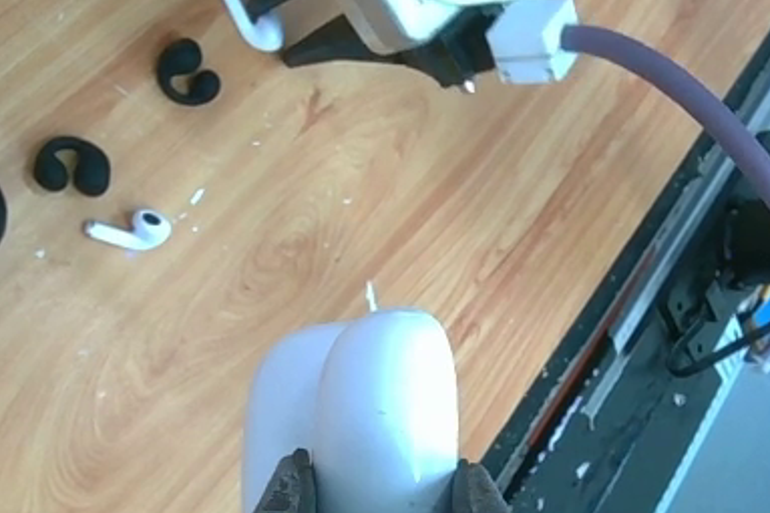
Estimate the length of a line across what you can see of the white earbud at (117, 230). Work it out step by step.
Actual size ≈ 3.2 cm
Opposite edges: (85, 230), (171, 230)
Size in the image = 171 - 85 = 86 px
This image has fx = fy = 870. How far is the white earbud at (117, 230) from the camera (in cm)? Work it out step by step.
Depth = focal length * actual size / size in the image = 870 * 3.2 / 86 = 32.4 cm
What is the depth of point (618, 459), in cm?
56.8
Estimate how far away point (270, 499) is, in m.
0.126
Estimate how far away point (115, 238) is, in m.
0.336
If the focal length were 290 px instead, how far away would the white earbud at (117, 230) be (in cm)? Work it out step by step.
Depth = focal length * actual size / size in the image = 290 * 3.2 / 86 = 10.8 cm
